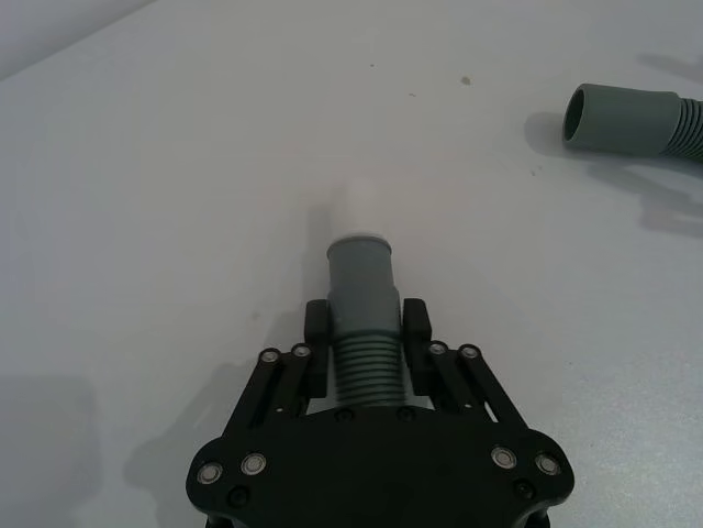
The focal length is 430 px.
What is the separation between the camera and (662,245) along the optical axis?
0.180 metres

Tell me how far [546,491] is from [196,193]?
0.140 m

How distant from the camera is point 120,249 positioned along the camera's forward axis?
0.476ft

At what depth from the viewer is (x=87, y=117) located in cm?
16.5

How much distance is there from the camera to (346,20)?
20.7cm

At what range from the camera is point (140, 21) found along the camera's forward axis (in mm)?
190

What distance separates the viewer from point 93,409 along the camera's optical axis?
0.124 meters

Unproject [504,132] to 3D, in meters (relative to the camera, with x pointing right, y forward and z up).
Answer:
(0.070, 0.195, 0.060)

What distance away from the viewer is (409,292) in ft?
0.507

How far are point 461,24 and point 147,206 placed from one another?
180mm

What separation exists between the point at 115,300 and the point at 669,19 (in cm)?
33.0

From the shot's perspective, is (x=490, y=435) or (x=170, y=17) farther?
(x=170, y=17)

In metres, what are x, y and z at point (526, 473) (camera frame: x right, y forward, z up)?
(0.038, 0.093, -0.045)

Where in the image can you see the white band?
(354, 206)

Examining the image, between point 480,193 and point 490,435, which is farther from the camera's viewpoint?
point 480,193

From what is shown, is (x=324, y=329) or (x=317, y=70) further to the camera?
(x=317, y=70)

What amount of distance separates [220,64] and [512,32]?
15.2 centimetres

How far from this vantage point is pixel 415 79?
0.654ft
